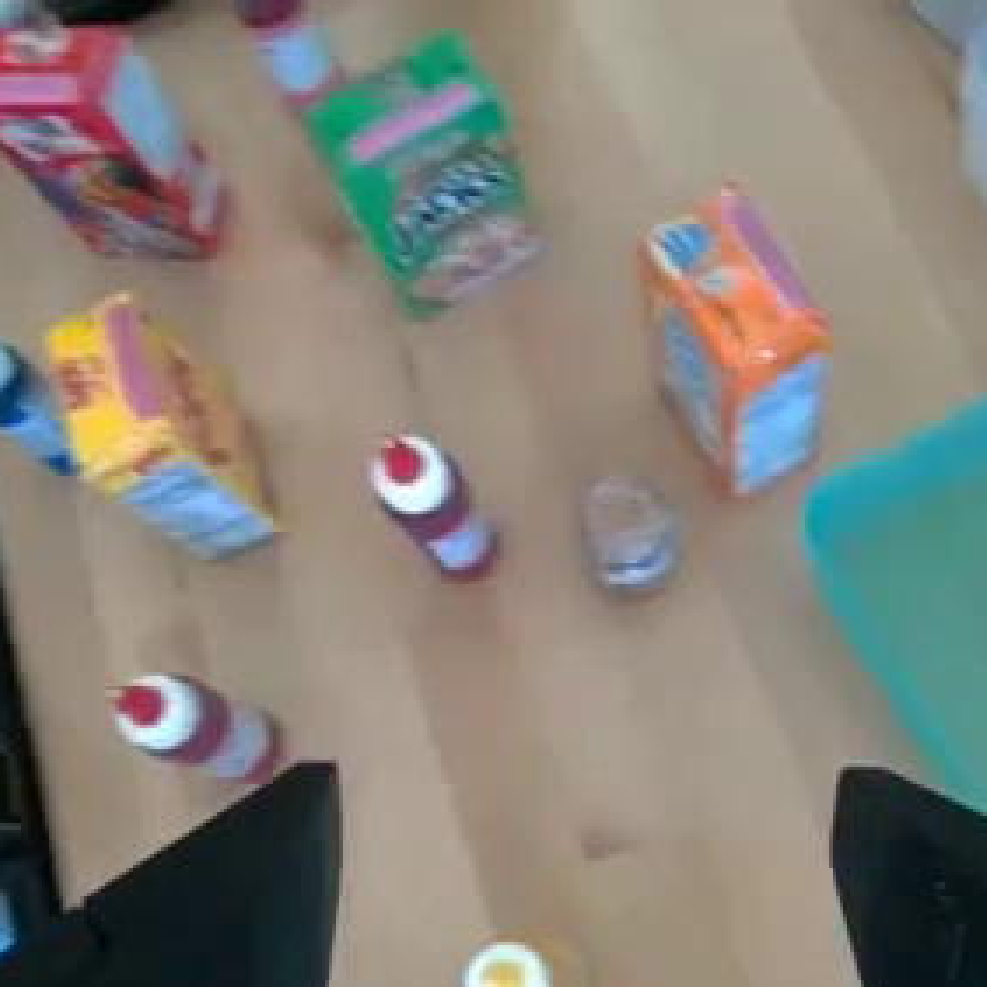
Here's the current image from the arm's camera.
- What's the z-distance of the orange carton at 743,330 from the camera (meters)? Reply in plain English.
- Measured from the camera, the orange carton at 743,330 is 0.395 meters away.
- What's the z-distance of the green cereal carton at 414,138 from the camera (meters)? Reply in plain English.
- Measured from the camera, the green cereal carton at 414,138 is 0.454 meters away.
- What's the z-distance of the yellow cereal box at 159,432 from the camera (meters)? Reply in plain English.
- Measured from the camera, the yellow cereal box at 159,432 is 0.440 meters away.
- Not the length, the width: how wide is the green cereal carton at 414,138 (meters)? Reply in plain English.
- The true width of the green cereal carton at 414,138 is 0.072 meters.
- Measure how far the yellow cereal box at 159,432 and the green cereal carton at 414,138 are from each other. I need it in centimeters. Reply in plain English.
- As the crow flies, the yellow cereal box at 159,432 to the green cereal carton at 414,138 is 15.5 centimeters.
